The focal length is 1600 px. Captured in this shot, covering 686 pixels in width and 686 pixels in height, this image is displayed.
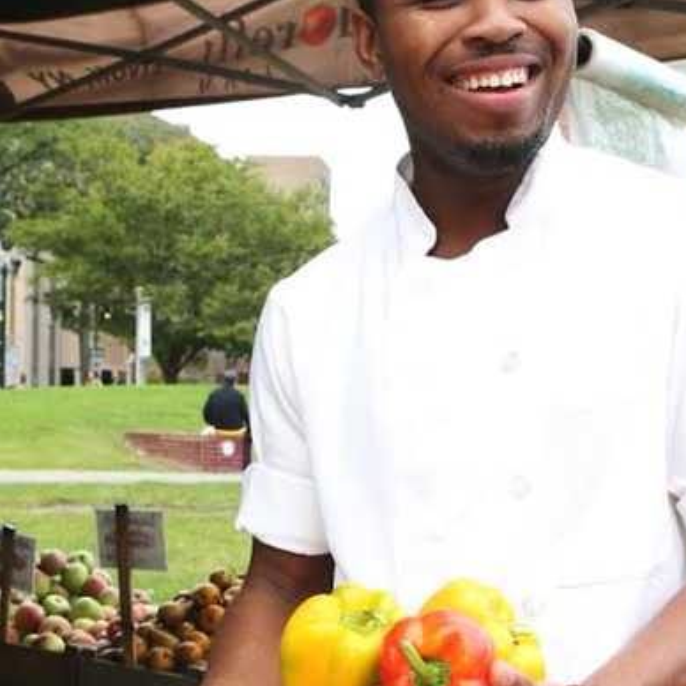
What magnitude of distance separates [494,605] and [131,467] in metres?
23.4

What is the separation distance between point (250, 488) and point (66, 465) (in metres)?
22.7

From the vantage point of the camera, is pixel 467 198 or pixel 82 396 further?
pixel 82 396

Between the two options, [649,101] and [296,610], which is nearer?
[296,610]

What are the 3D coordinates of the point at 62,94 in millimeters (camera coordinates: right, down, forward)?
(-1158, -1027, 6713)

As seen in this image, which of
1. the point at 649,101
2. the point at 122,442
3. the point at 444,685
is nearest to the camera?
the point at 444,685

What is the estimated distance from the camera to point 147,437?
27537 mm

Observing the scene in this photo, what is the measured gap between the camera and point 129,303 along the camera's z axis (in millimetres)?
49217

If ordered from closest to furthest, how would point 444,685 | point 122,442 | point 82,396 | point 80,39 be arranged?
1. point 444,685
2. point 80,39
3. point 122,442
4. point 82,396

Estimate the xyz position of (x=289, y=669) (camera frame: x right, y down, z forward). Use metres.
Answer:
(-0.06, 0.36, 1.77)

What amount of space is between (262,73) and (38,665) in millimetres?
2394

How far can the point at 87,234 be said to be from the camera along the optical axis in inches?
1852

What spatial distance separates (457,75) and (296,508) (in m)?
0.62

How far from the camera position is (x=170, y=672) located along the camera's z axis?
5.06m

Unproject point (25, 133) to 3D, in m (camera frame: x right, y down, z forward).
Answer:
(-9.77, -6.45, 50.02)

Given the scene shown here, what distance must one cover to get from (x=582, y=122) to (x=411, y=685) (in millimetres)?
1957

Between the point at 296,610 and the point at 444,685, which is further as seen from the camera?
the point at 296,610

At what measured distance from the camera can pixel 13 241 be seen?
48422mm

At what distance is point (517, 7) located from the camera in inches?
71.4

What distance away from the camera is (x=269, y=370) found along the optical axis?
6.89ft

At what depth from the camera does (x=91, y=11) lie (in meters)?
6.31

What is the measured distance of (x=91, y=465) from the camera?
24.7 metres

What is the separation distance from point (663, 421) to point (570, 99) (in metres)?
1.57
